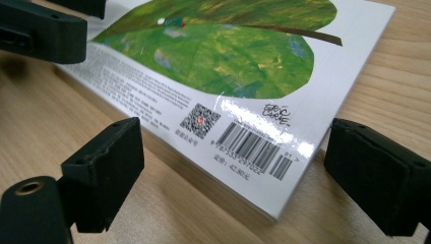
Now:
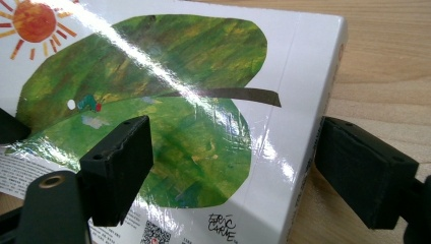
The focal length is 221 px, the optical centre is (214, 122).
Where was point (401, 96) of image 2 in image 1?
[427, 53]
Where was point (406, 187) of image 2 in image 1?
on the gripper
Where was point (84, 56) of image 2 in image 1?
out of view
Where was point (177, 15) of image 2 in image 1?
out of view
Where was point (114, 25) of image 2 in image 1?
out of view
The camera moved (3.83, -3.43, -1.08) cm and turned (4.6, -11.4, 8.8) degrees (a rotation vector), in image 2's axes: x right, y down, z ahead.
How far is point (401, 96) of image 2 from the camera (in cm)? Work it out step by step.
In image 1: (427, 53)
Lens distortion: small
With the camera's turn undone = (427, 53) rotated by (-4.6, 11.4, -8.8) degrees = (507, 15)
Disparity in x = 507 - 401 = 106 px
Pixels from centre = 507 - 214 = 293 px
Depth = (focal length × move right - pixels from centre × move ahead) / disparity = (221 × 3.83 - 293 × (-1.08)) / 106 = (846.43 - (-316.44)) / 106 = 1162.87 / 106 = 11.0 cm
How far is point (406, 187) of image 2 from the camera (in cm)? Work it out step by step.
In image 1: it moves with the camera, so can't triangulate
Depth by eye ≈ 5.9 cm
